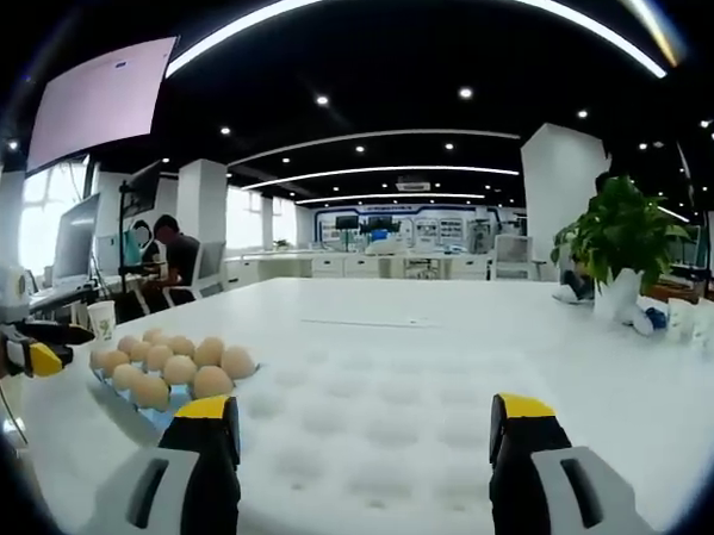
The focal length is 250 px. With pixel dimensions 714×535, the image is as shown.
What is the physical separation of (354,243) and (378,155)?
2065 mm

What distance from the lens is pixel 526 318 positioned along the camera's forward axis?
0.45 m

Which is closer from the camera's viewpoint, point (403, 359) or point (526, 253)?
point (403, 359)

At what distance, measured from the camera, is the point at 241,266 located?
3.23m

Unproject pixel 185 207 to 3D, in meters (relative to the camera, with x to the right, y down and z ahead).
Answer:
(-3.070, -1.111, 3.662)

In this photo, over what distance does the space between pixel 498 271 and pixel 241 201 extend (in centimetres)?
530.1

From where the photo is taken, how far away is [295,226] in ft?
18.85

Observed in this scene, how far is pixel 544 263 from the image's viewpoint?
239.2 cm

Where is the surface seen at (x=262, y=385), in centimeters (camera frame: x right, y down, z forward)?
(-9.0, 11.0, 20.7)

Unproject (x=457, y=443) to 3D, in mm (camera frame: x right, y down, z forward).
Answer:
(68, 119, 130)

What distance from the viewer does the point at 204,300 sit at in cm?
71.6

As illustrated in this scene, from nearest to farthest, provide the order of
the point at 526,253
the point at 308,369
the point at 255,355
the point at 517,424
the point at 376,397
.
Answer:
1. the point at 517,424
2. the point at 376,397
3. the point at 308,369
4. the point at 255,355
5. the point at 526,253

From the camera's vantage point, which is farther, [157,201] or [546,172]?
[157,201]

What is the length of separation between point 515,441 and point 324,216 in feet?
19.36

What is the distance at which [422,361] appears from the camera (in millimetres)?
259

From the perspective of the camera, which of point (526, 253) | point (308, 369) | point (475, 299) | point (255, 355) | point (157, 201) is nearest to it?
point (308, 369)

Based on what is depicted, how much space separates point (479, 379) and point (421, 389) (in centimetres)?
6.2

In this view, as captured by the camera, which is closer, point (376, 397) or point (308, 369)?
point (376, 397)

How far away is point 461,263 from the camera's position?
258.3 cm

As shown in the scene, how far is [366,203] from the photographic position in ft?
18.66

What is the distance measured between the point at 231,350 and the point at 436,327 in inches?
14.35

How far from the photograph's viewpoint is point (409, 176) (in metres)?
5.50

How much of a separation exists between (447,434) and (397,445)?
3.8 cm
